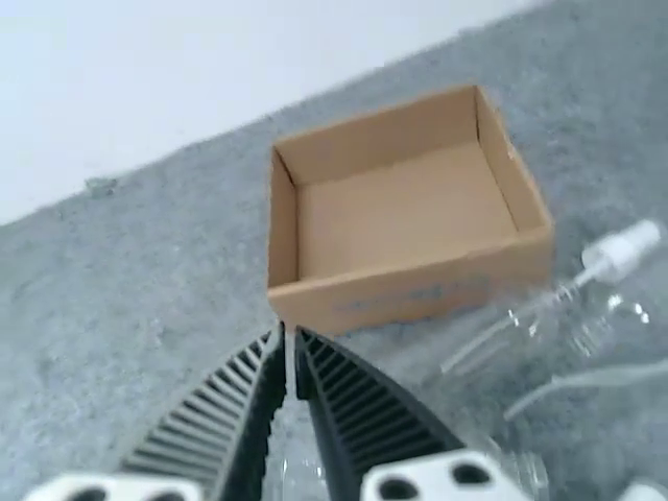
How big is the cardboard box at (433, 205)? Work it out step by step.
Physical span ~ 18.4 cm
Opposite edges: (269, 254), (531, 177)
Apparent span = sqrt((531 - 269)**2 + (254 - 177)**2) = 273 px
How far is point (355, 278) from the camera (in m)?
0.29
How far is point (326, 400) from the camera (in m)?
0.10
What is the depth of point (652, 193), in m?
0.32
